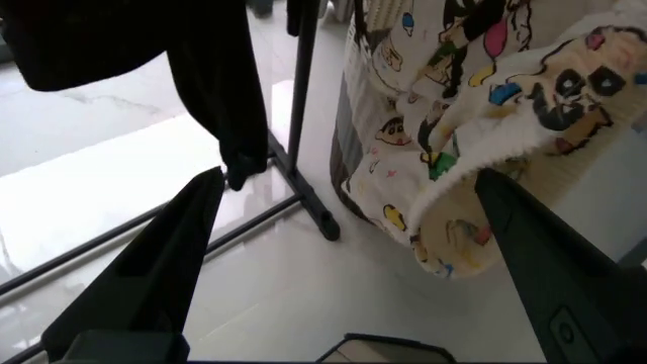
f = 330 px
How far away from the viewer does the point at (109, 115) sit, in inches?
33.2 inches.
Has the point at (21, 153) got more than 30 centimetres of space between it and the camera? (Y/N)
Y.
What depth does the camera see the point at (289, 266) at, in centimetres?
73.9 centimetres.
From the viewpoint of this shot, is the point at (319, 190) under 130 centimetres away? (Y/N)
Y.
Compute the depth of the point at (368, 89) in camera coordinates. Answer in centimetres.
45.7 centimetres.
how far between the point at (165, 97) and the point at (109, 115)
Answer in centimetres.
14.4 centimetres.
